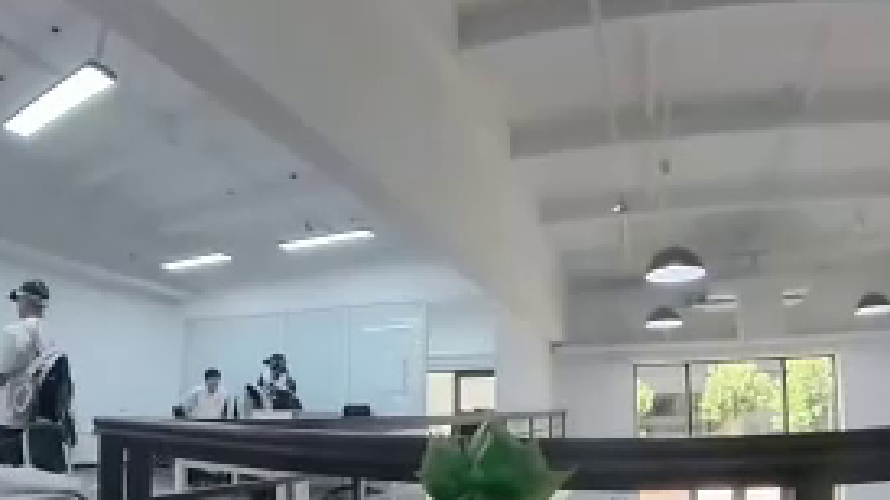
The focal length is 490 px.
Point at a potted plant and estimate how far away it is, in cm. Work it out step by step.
Position in the image: (485, 472)
Endpoints: (419, 482), (558, 492)
Apparent span = √((558 - 419)² + (492 - 482)²) = 139 px
True span ≈ 13.9 cm
Depth = focal length × true span / apparent span = 490 × 13.9 / 139 = 49.0 cm
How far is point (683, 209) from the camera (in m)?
4.92
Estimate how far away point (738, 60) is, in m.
3.26
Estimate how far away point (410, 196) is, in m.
2.64
